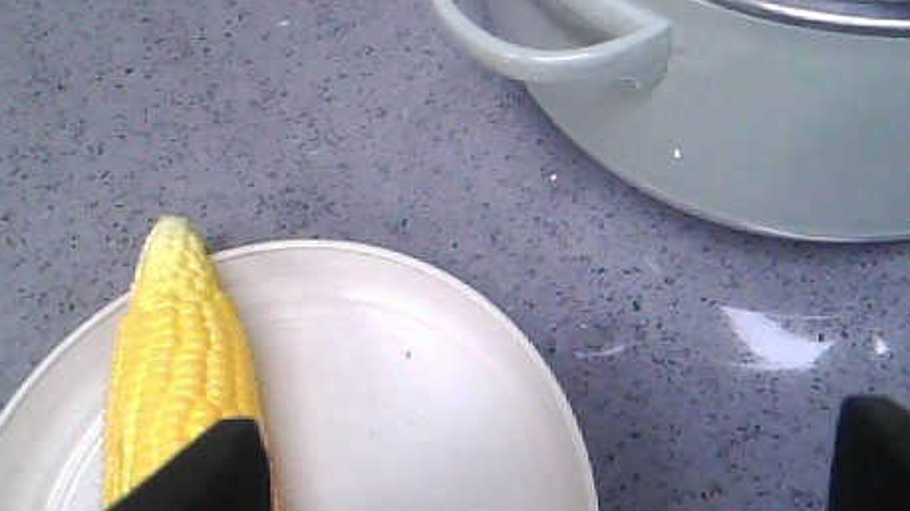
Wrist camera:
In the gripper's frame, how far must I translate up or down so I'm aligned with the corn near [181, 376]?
down 7.6 cm
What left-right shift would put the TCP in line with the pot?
right 6.8 cm
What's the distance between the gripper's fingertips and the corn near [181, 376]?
about 20.2 cm
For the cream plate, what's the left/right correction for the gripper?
left 3.4 cm
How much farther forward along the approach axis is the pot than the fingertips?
about 14.3 cm
